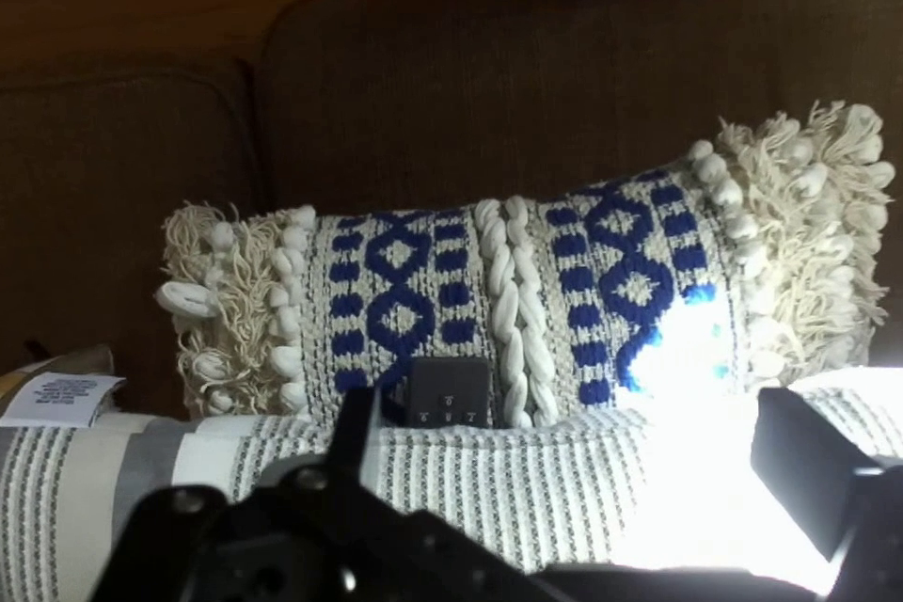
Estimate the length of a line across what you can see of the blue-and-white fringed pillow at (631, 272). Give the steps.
True span ≈ 43.8 cm
Edges: (179, 345), (879, 233)
Span in pixels = √((879 − 179)² + (345 − 233)²) = 709 px
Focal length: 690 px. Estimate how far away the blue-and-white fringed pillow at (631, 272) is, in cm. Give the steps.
Depth = focal length × true span ÷ span in pixels = 690 × 43.8 ÷ 709 = 42.6 cm
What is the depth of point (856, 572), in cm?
8.7
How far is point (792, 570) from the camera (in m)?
0.284
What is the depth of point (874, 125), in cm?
41.1
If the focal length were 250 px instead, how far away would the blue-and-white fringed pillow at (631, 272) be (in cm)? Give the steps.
Depth = focal length × true span ÷ span in pixels = 250 × 43.8 ÷ 709 = 15.4 cm
